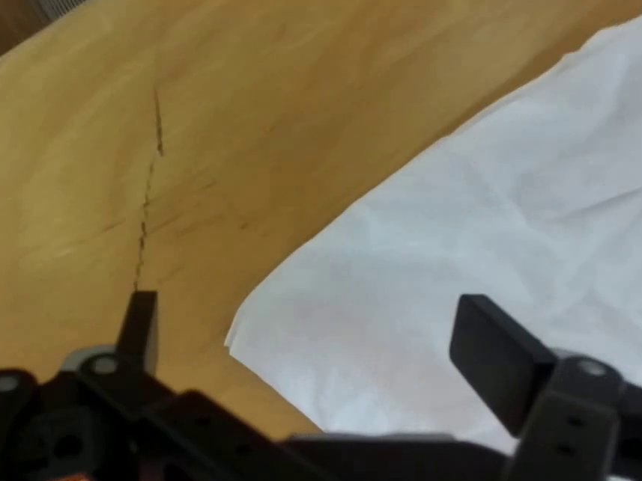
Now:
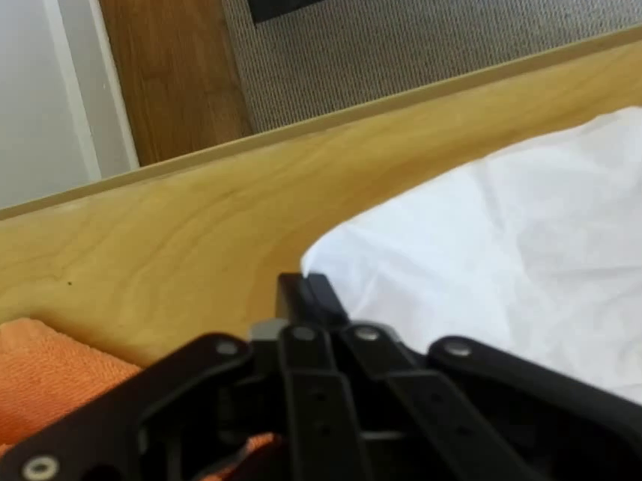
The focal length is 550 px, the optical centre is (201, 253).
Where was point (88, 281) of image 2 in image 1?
out of view
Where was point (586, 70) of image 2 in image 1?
out of view
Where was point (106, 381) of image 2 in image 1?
out of view
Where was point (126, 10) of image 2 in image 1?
out of view
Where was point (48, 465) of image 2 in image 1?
on the gripper
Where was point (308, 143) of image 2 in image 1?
out of view
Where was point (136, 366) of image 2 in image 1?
out of view
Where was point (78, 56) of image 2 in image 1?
out of view
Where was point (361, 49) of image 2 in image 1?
out of view
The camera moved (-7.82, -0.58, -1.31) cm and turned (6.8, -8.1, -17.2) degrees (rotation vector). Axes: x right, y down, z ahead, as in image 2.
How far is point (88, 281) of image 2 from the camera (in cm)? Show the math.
In image 1: out of view, so can't triangulate
Estimated depth ≈ 23.8 cm
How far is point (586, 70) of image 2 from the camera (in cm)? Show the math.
In image 1: out of view, so can't triangulate
Estimated depth ≈ 18.9 cm
